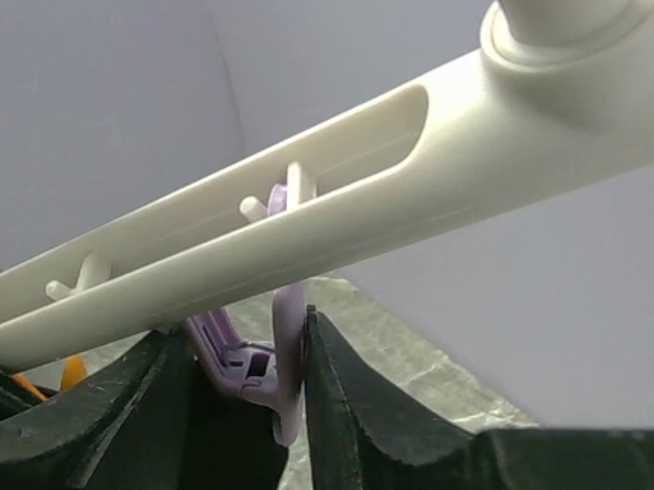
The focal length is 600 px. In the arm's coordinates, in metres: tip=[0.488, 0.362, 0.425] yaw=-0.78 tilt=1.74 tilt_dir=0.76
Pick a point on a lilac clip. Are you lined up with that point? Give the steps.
Lilac clip: at (251, 372)
Going straight down, the gripper lands at: (246, 325)
Offset right in the picture ≈ -0.001 m
Offset up in the picture ≈ -0.009 m
Picture right, in the arm's axes = (cos(yaw), sin(yaw)) = (cos(-0.78), sin(-0.78)) = (0.711, -0.703)
Picture up, in the arm's axes = (-sin(yaw), cos(yaw)) = (0.703, 0.711)
Move = offset right × picture right + offset up × picture up = -0.001 × (0.711, -0.703) + (-0.009) × (0.703, 0.711) = (-0.007, -0.006) m
New position = tip + move = (0.488, 0.362) + (-0.007, -0.006) = (0.481, 0.356) m
Length of the move = √((-0.007)² + (-0.006)²) = 0.009 m
Lined up (within 0.02 m)? 0.009 < 0.02, so yes
